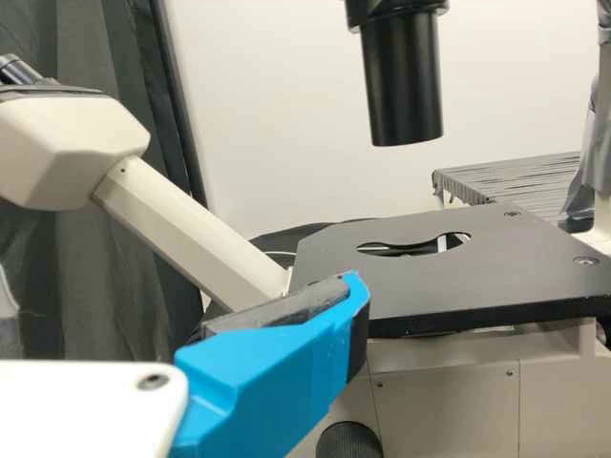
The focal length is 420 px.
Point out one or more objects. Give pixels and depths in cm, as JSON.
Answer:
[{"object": "stage", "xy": [449, 267], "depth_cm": 26.1}]

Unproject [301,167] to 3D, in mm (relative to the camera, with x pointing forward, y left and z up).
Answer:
(936, 10, 140)

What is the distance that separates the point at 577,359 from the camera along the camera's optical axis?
0.250 metres

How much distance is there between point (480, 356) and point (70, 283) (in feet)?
2.274

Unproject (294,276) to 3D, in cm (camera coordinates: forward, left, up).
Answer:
(29.4, 0.8, -3.3)

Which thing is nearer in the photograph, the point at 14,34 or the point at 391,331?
the point at 391,331

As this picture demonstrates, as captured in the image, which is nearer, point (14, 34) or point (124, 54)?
point (14, 34)

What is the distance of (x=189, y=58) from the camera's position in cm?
90.6

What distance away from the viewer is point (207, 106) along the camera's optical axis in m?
0.927

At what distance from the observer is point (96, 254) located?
78.5cm

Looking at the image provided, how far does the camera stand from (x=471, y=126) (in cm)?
86.7

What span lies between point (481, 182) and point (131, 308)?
0.701m

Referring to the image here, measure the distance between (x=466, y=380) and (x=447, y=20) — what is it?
772mm

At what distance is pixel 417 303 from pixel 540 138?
78.8 centimetres

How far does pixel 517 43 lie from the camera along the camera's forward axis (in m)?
0.819

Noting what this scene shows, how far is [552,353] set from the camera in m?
0.257

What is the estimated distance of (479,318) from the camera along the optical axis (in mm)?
213

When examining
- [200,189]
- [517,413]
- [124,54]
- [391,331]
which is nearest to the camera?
[391,331]
